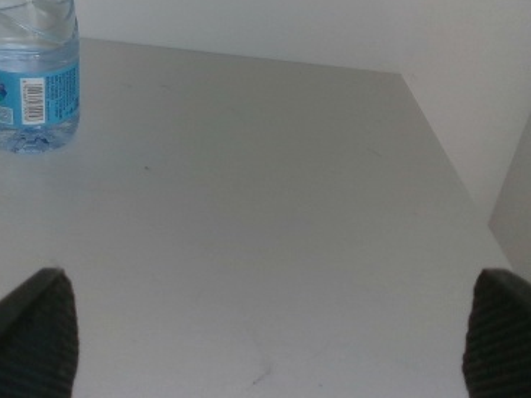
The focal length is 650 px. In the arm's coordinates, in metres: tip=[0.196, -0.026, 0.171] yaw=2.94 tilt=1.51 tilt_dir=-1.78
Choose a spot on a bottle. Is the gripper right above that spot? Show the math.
Bottle: pixel (25, 20)
Going straight down, the gripper lands: below the picture
Offset right in the picture: about -0.137 m
Offset up in the picture: about 0.302 m
Picture right, in the arm's axes = (cos(yaw), sin(yaw)) = (cos(2.94), sin(2.94)) = (-0.980, 0.200)
Picture up, in the arm's axes = (-sin(yaw), cos(yaw)) = (-0.200, -0.980)
Move = offset right * picture right + offset up * picture up = -0.137 * (-0.980, 0.200) + 0.302 * (-0.200, -0.980) = (0.074, -0.323) m
Target = tip + move = (0.196, -0.026) + (0.074, -0.323) = (0.270, -0.349) m
Distance to move = sqrt(0.074^2 + (-0.323)^2) = 0.331 m
Lined up (within 0.02 m)? 0.331 >= 0.02, so no
